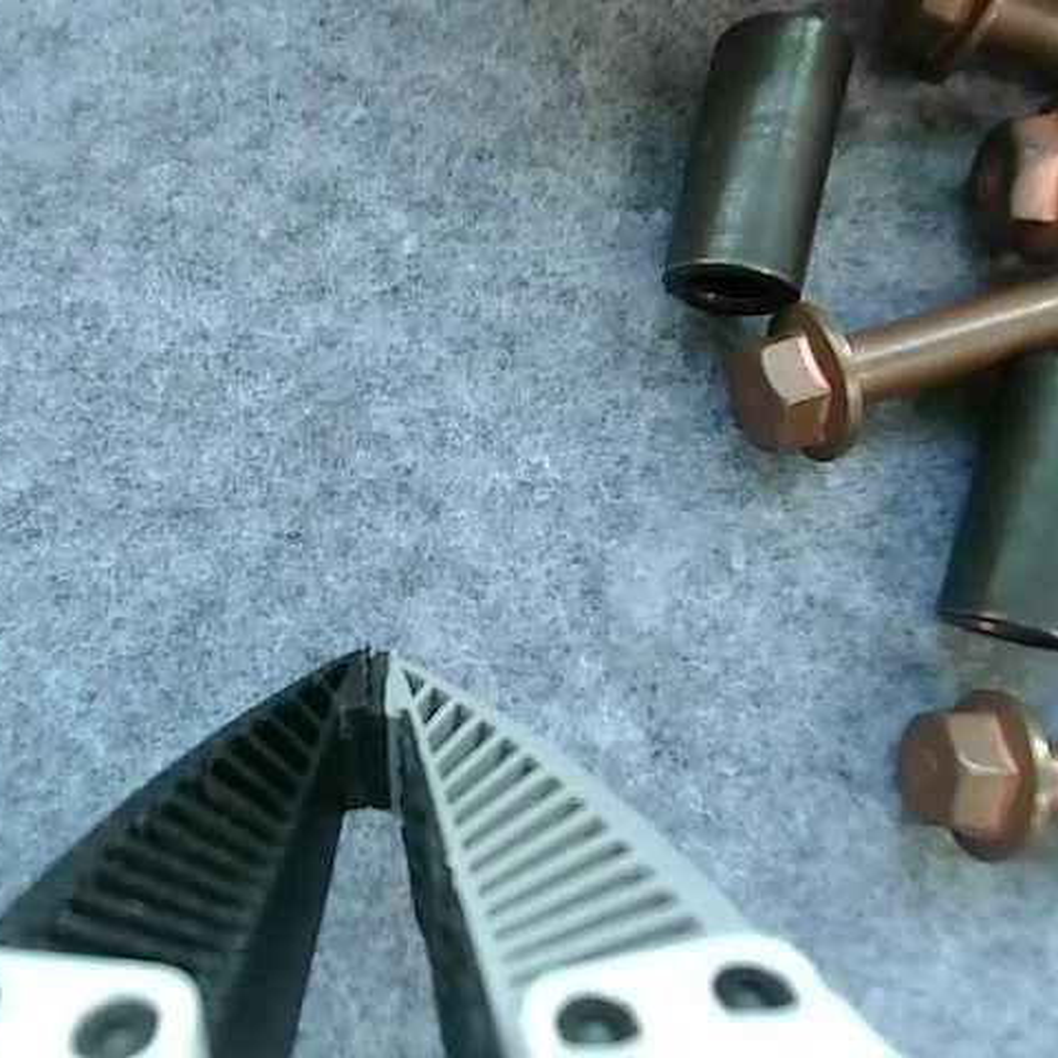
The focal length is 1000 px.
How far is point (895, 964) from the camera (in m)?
0.121
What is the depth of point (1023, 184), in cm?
11.4
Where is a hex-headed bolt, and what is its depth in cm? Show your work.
Pixel: (957, 772)
Opposite edges: (989, 690), (1034, 837)
Span in the image = sqrt((1034 - 989)^2 + (837 - 690)^2) = 154 px
True span: about 1.6 cm
Depth = focal length * true span / span in the image = 1000 * 1.6 / 154 = 10.4 cm
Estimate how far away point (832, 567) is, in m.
0.124
